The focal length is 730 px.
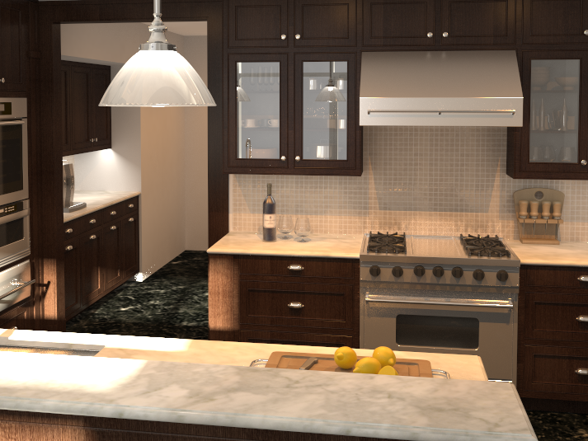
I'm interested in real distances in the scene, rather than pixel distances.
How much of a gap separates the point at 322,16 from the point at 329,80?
41 cm

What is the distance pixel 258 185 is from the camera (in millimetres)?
5050

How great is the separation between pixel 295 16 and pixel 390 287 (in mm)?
1783

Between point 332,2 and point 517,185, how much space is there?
1693mm

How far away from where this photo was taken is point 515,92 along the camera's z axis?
4.17 meters

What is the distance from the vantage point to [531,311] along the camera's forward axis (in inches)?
171

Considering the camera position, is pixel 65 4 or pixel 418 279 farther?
pixel 65 4

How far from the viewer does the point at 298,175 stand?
5003 mm

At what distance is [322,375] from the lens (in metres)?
2.00

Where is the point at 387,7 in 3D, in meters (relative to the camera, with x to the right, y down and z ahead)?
(0.58, -1.33, 4.46)

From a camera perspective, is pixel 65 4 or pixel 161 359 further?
pixel 65 4

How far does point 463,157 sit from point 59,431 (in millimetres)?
3559

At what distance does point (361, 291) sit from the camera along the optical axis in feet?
14.5

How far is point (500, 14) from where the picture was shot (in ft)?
14.4

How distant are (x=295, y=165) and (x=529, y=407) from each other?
2007 mm

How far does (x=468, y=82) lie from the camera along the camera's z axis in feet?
14.0

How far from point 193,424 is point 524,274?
2974mm

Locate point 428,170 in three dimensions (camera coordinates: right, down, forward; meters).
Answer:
(0.90, -0.34, 4.88)

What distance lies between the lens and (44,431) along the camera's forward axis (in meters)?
1.85

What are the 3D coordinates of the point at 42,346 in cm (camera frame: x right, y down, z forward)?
(-97, 48, 284)

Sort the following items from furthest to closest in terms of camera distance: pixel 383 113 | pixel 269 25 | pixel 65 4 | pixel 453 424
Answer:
pixel 65 4, pixel 269 25, pixel 383 113, pixel 453 424

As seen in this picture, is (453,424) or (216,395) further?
(216,395)

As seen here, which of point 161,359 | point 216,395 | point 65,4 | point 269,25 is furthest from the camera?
point 65,4
